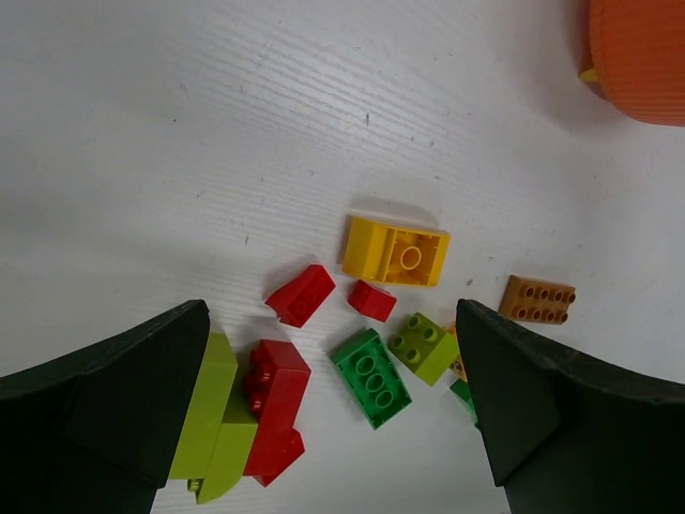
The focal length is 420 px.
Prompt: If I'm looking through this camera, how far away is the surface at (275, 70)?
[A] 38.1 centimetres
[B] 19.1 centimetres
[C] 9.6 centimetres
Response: [B] 19.1 centimetres

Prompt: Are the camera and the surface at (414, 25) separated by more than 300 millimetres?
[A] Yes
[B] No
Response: [B] No

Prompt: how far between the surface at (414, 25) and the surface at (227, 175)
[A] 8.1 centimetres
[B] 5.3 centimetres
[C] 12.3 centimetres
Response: [C] 12.3 centimetres

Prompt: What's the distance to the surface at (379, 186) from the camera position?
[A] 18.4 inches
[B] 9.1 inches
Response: [B] 9.1 inches

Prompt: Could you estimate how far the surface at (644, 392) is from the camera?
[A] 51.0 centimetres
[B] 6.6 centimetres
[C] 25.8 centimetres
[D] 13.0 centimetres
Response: [B] 6.6 centimetres

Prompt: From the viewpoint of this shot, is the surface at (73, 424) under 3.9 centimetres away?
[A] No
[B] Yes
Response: [A] No

